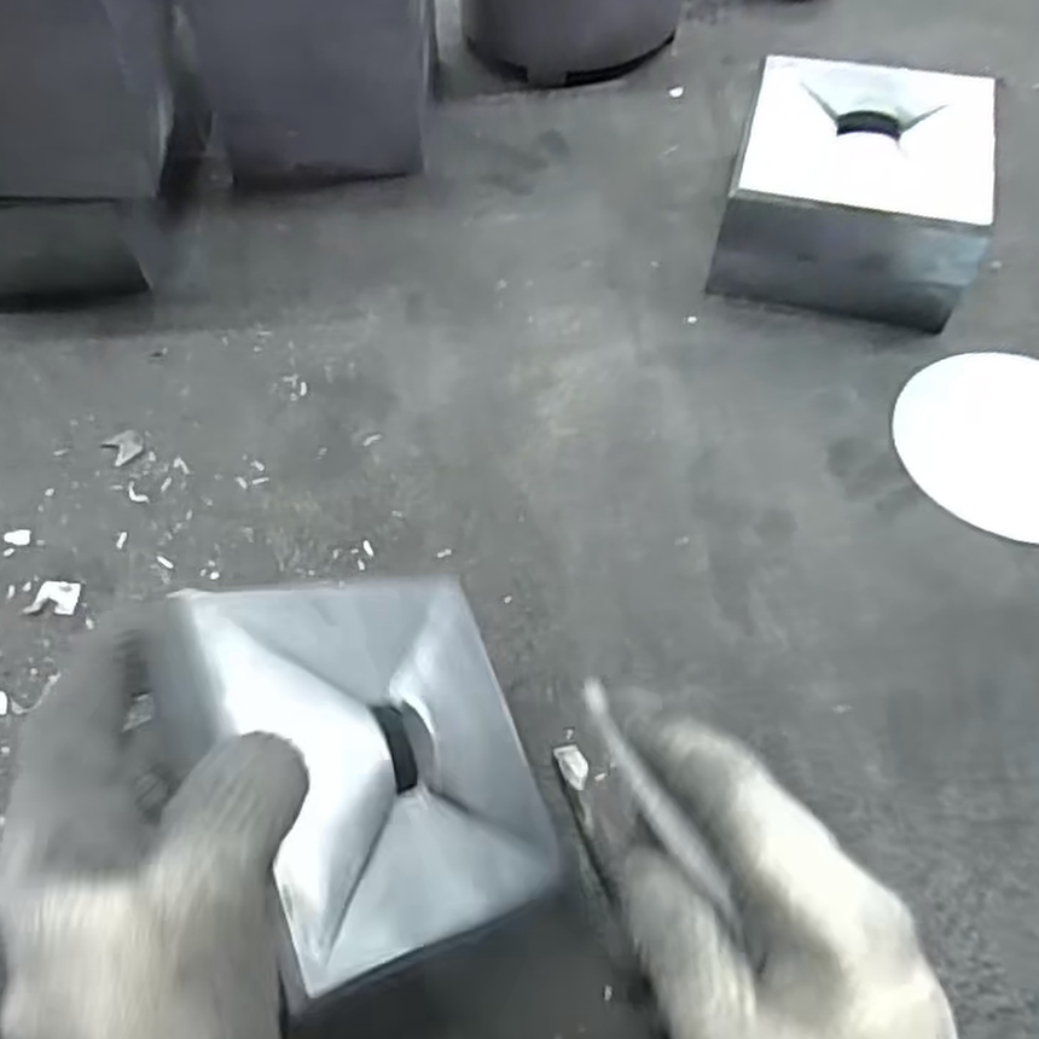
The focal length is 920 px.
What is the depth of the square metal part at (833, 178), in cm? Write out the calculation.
Opposite edges: (733, 169), (994, 216)
Real span ≈ 15.1 cm
Span in pixels = √((994 - 733)² + (216 - 169)²) = 265 px
Distance from the camera = focal length · real span / span in pixels = 920 · 15.1 / 265 = 52.4 cm
